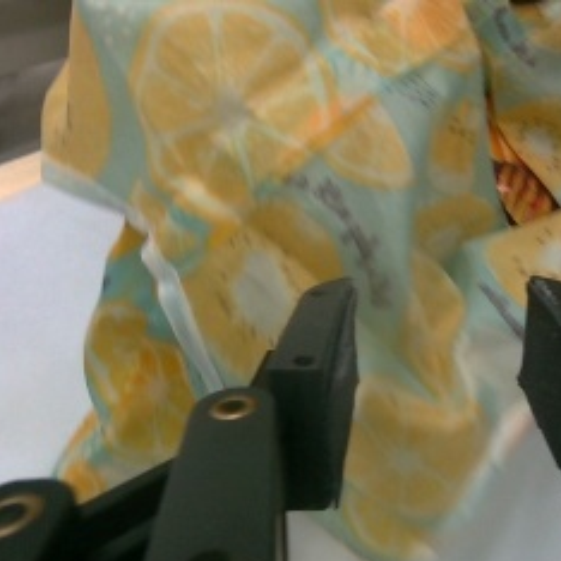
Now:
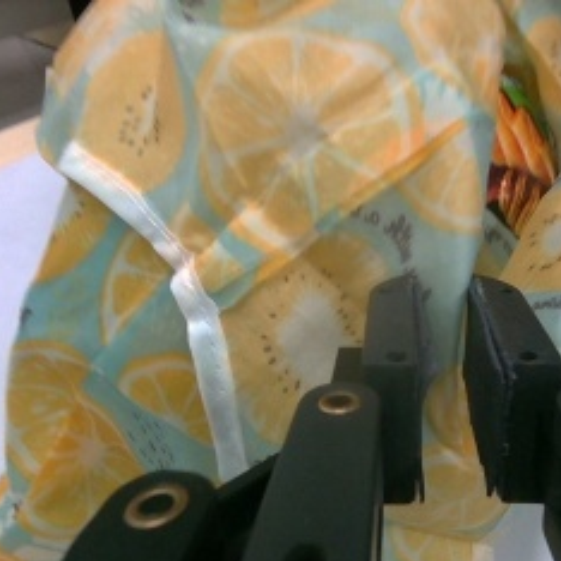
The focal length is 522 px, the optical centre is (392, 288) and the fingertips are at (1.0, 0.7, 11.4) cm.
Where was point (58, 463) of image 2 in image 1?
[132, 397]
